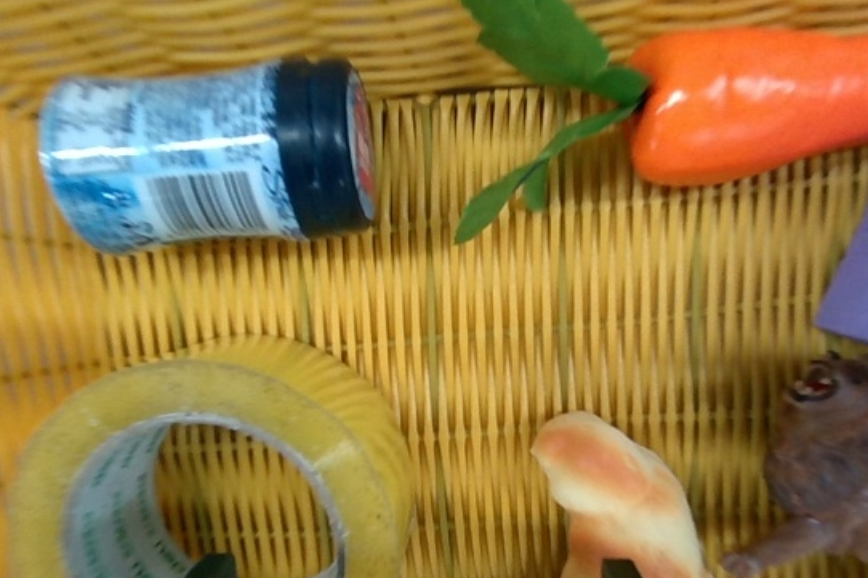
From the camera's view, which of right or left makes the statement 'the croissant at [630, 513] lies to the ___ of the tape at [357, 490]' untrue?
left
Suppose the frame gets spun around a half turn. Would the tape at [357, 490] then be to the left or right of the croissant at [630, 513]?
right
